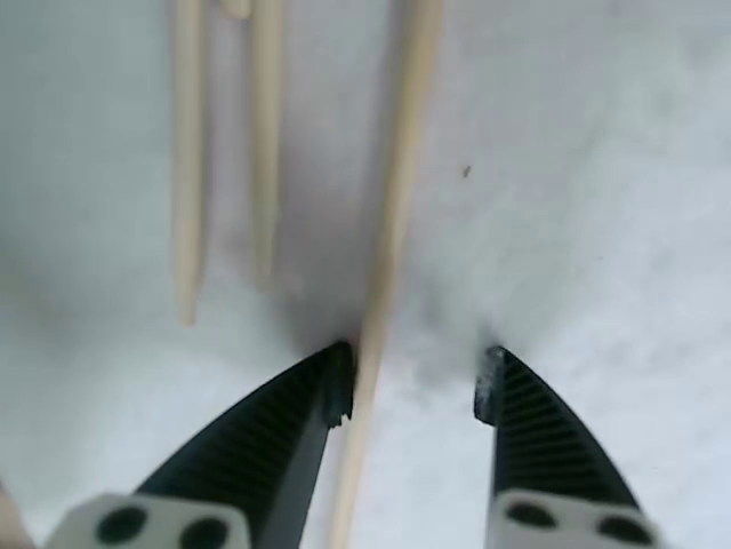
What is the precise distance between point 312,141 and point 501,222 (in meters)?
0.051

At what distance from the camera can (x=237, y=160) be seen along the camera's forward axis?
126 mm

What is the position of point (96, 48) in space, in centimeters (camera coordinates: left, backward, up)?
(5.7, -11.3, 4.7)

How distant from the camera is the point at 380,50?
0.380 feet

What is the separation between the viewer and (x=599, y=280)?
0.137 metres

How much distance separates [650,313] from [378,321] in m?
0.074

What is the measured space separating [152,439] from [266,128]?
10.1 cm

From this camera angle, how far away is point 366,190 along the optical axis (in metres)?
0.130

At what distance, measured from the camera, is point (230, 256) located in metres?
0.136

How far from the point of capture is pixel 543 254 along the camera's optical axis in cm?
13.4

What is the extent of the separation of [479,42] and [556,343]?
0.269ft

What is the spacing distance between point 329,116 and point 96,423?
113mm

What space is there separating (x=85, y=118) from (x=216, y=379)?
0.077 meters

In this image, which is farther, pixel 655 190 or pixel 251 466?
pixel 655 190

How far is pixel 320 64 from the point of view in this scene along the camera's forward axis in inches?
4.61

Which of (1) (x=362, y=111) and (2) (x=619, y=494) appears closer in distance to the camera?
(2) (x=619, y=494)

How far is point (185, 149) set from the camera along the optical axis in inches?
4.84

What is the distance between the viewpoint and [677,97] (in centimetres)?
11.9

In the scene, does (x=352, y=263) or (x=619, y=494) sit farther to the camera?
(x=352, y=263)

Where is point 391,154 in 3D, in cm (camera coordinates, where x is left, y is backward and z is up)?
(-0.8, -12.5, 2.7)

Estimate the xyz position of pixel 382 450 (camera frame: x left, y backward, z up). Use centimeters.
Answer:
(-0.7, -16.1, -5.7)
